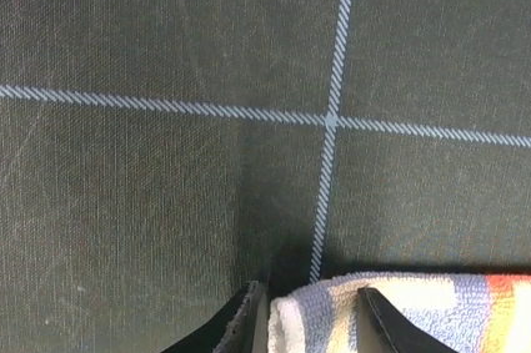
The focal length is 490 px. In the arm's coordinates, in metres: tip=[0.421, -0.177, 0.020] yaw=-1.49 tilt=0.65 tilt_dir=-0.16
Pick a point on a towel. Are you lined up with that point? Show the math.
Towel: at (512, 323)
Going straight down, the gripper lands at: (310, 298)
Gap right in the picture ≈ 0.064 m
Gap up in the picture ≈ -0.010 m
Picture right, in the arm's axes = (cos(yaw), sin(yaw)) = (cos(-1.49), sin(-1.49)) = (0.081, -0.997)
Picture up, in the arm's axes = (-sin(yaw), cos(yaw)) = (0.997, 0.081)
Move = gap right × picture right + gap up × picture up = 0.064 × (0.081, -0.997) + (-0.010) × (0.997, 0.081) = (-0.005, -0.065) m
New position = tip + move = (0.421, -0.177) + (-0.005, -0.065) = (0.416, -0.242) m
Length of the move = √((-0.005)² + (-0.065)²) = 0.065 m
Lined up (within 0.02 m)? 0.065 ≥ 0.02, so no
